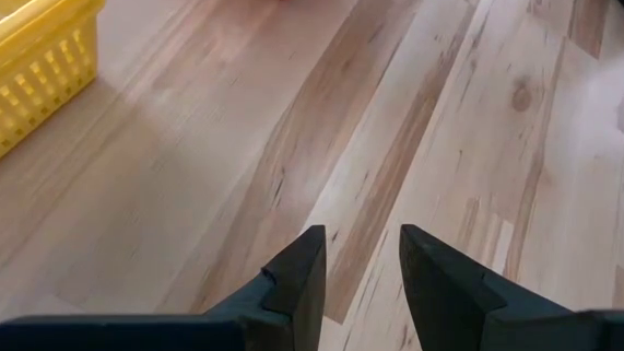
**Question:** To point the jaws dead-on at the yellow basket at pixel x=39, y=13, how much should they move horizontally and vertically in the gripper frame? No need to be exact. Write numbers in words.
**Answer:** Four inches left and three inches up

